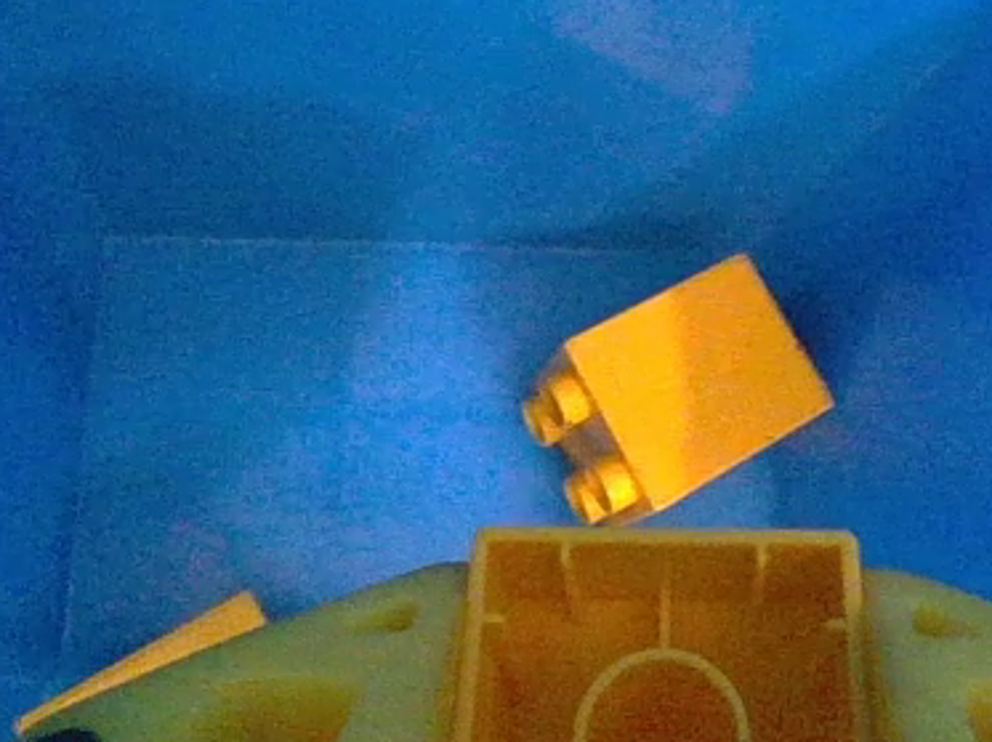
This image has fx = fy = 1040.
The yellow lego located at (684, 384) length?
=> 0.046 m
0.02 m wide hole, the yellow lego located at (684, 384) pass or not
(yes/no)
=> No
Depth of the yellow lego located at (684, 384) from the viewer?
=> 0.176 m
